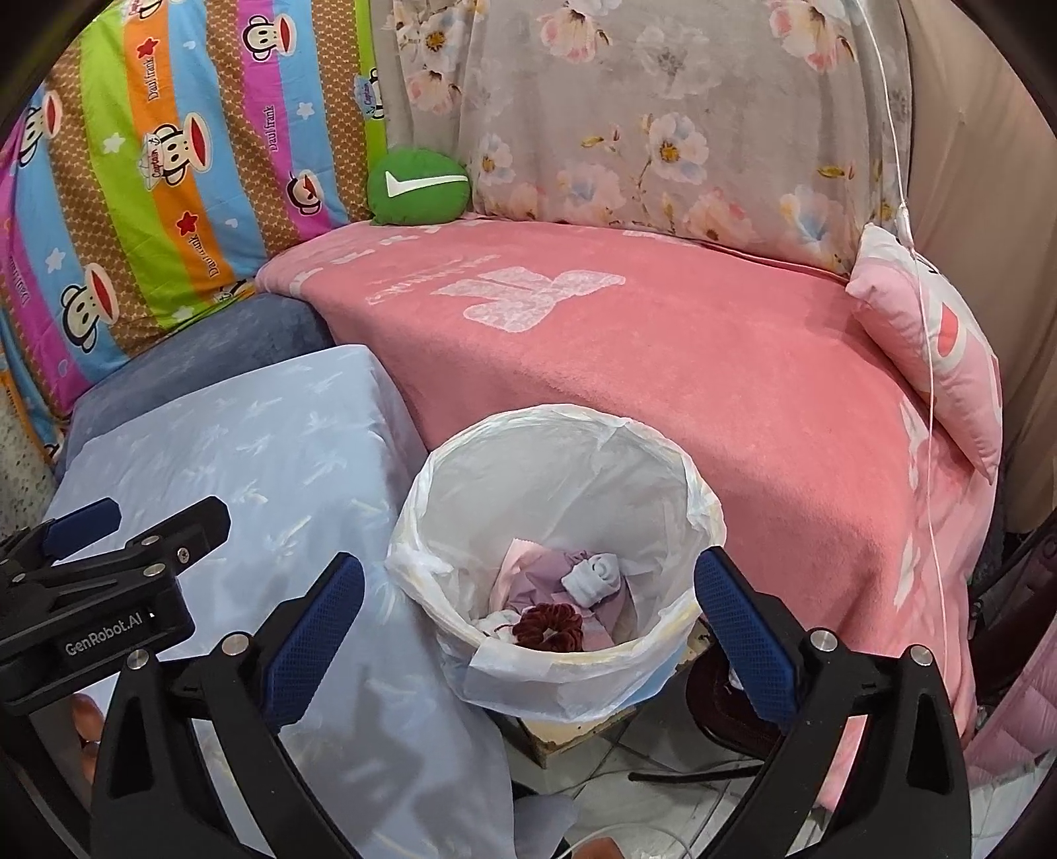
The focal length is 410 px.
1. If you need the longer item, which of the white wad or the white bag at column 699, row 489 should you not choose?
the white wad
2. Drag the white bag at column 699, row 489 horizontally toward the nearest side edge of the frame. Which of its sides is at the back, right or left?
left
